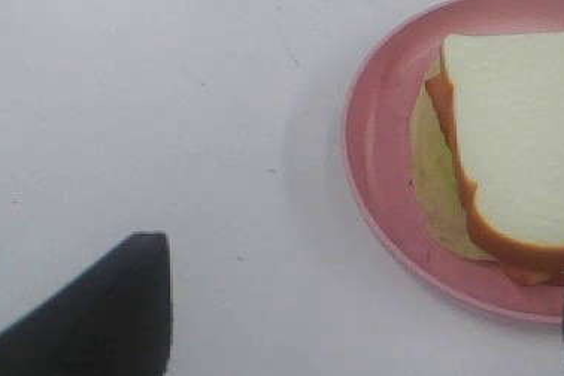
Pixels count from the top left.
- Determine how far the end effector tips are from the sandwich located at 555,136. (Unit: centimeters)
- 26.6 centimeters
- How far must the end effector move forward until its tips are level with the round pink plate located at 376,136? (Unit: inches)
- 11.1 inches
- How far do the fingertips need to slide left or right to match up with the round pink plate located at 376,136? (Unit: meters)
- right: 0.010 meters
